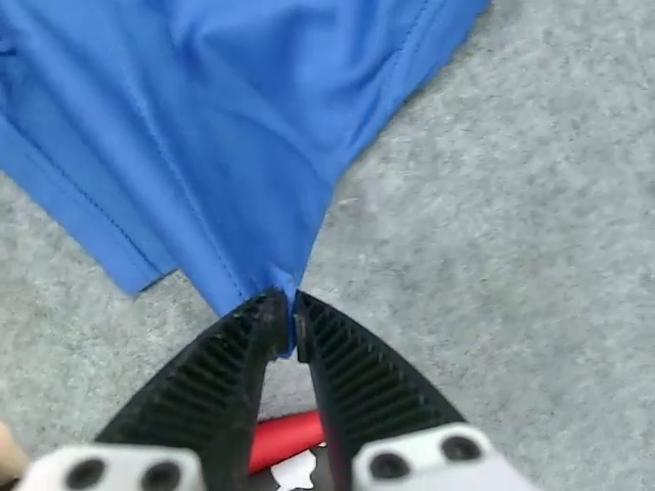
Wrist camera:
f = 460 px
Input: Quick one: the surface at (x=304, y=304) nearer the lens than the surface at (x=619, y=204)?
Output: yep
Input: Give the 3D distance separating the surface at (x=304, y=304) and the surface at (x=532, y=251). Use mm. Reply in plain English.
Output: Roughly 162 mm.
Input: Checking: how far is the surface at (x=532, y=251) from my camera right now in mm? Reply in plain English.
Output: Somewhere near 244 mm.
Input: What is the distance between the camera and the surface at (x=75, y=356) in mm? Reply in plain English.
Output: About 223 mm from the camera.
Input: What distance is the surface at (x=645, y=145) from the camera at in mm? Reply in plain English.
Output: About 235 mm from the camera.
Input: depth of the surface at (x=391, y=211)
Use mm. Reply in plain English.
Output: About 225 mm from the camera.
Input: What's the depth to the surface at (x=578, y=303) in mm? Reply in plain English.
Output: Roughly 259 mm.
